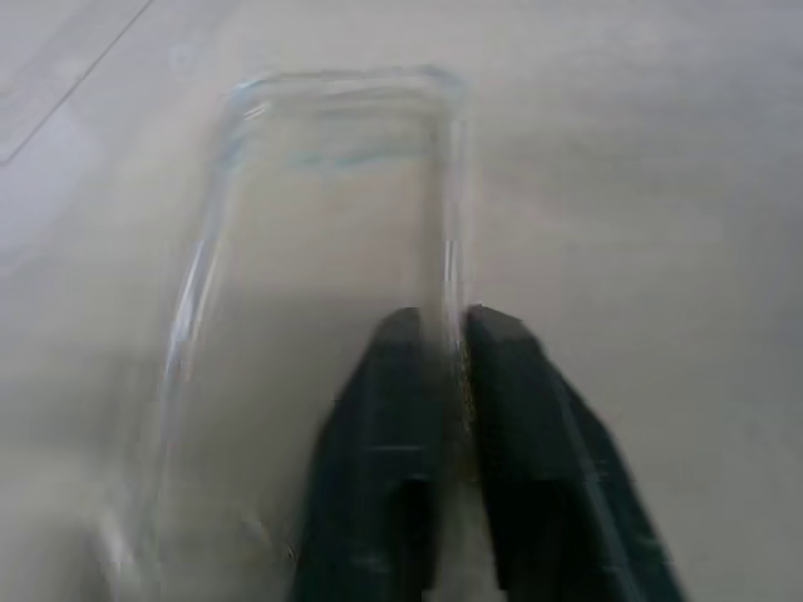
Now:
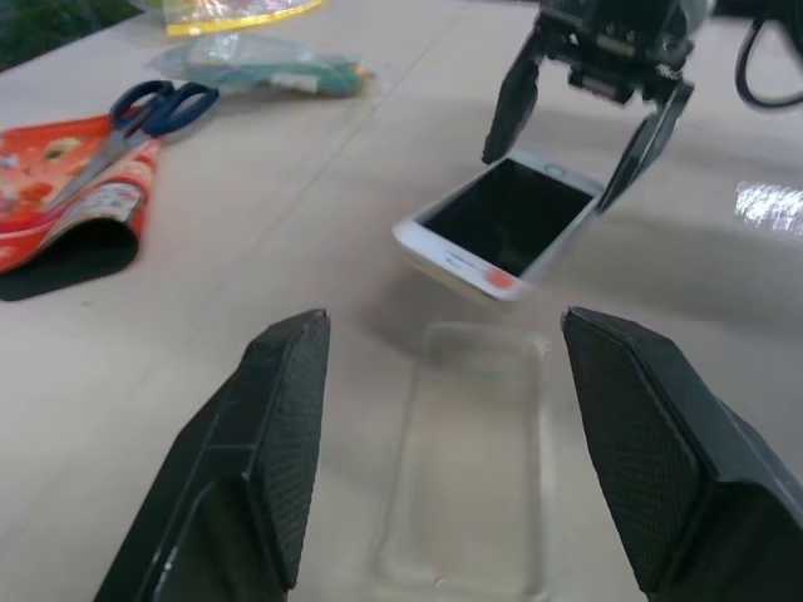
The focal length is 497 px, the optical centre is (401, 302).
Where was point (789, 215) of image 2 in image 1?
out of view
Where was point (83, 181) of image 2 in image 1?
out of view
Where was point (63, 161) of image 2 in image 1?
out of view
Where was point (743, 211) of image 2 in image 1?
out of view
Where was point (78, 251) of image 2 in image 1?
out of view
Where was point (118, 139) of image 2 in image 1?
out of view
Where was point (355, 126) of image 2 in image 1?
out of view
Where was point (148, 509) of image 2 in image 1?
on the gripper
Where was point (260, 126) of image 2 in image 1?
out of view
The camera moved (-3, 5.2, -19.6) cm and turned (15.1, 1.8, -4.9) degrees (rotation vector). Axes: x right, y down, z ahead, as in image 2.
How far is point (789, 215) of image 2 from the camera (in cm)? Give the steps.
Match in image 1: out of view, so can't triangulate
Estimated depth ≈ 30.4 cm
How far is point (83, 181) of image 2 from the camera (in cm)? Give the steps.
Match in image 1: out of view, so can't triangulate
Estimated depth ≈ 31.1 cm
